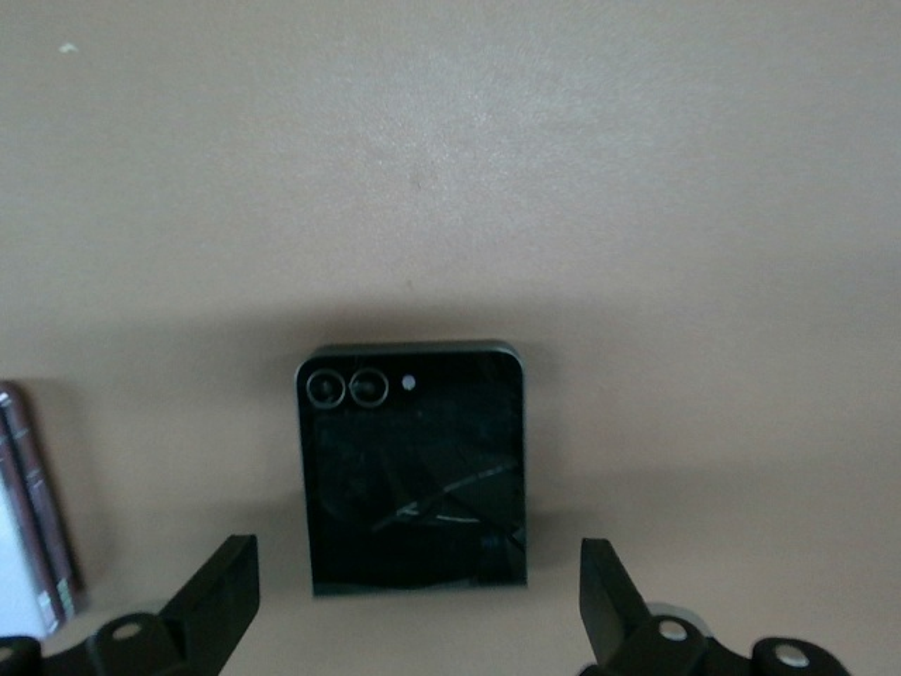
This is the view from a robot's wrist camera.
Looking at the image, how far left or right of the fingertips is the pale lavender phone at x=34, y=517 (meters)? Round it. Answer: 0.13 meters left
